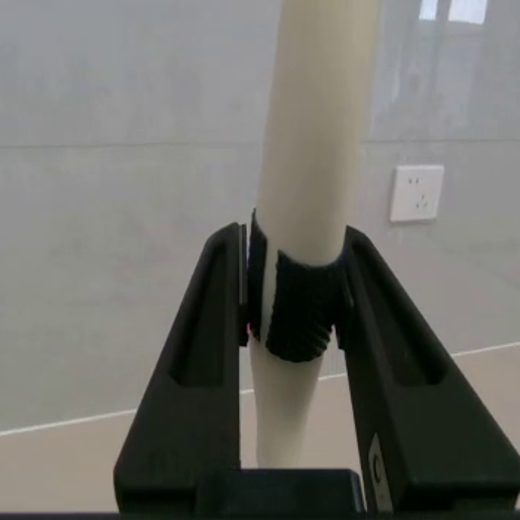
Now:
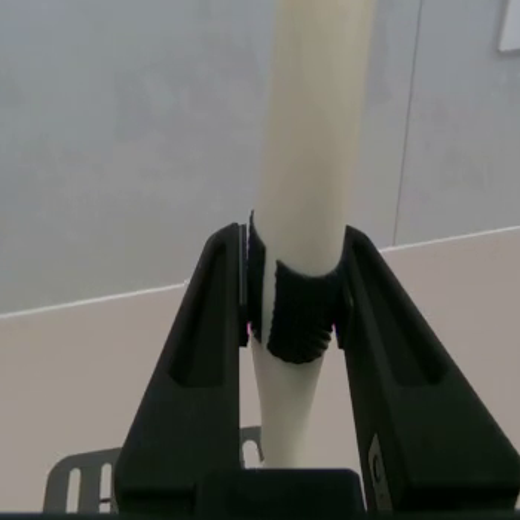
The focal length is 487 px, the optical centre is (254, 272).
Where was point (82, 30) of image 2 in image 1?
[51, 187]
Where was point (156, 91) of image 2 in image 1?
[110, 239]
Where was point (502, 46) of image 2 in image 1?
[392, 218]
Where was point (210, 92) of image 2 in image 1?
[157, 242]
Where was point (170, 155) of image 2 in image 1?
[116, 293]
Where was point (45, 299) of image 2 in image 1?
out of view
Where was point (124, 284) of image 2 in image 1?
[57, 412]
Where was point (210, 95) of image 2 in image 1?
[157, 244]
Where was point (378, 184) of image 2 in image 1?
hidden
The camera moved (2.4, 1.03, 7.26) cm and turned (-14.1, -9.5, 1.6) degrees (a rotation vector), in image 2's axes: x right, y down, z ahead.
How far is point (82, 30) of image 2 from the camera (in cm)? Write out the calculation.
Same point in image 1: (51, 187)
Lens distortion: small
With the camera's turn undone = (51, 187) rotated by (14.1, 9.5, -1.6) degrees = (126, 69)
Disparity in x = 126 - 82 = 44 px
Pixels from centre = 126 - 254 = -128 px
Depth = (focal length * move right - pixels from centre * move ahead) / disparity = (487 * 2.4 - (-128) * 7.26) / 44 = (1168.8 - (-929.28)) / 44 = 2098.08 / 44 = 47.7 cm
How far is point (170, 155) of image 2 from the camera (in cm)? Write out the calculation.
Same point in image 1: (116, 293)
Lens distortion: small
With the camera's turn undone = (116, 293) rotated by (14.1, 9.5, -1.6) degrees = (198, 176)
Disparity in x = 198 - 170 = 28 px
Pixels from centre = 198 - 254 = -56 px
Depth = (focal length * move right - pixels from centre * move ahead) / disparity = (487 * 2.4 - (-56) * 7.26) / 28 = (1168.8 - (-406.56)) / 28 = 1575.36 / 28 = 56.3 cm
